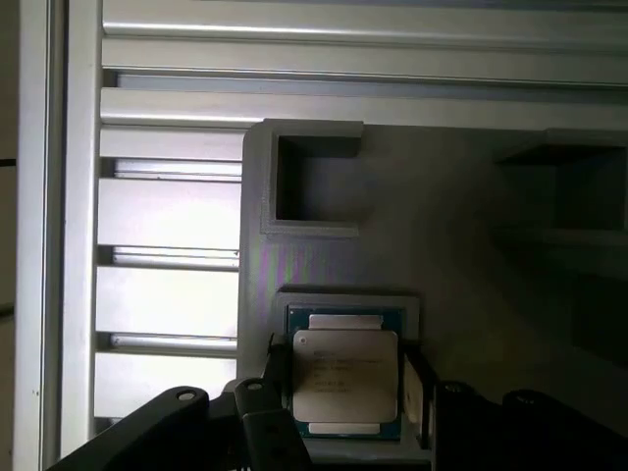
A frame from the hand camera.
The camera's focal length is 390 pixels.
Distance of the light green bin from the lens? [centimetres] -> I don't see any light green bin in this image.
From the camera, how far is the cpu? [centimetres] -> In camera coordinates, the cpu has a depth of 16 cm.
